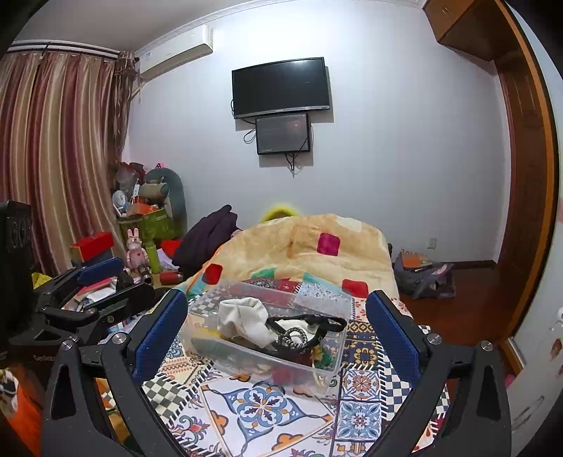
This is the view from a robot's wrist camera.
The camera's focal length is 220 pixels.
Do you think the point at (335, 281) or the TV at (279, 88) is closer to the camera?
The point at (335, 281) is closer.
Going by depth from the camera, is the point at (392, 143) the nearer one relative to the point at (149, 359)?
no
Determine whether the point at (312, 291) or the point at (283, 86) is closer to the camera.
The point at (312, 291), it seems.
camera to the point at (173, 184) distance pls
That's 175.9 cm.
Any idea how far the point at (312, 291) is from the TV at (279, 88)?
Roughly 144.3 cm in a straight line.
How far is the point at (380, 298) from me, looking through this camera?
10.2 cm.
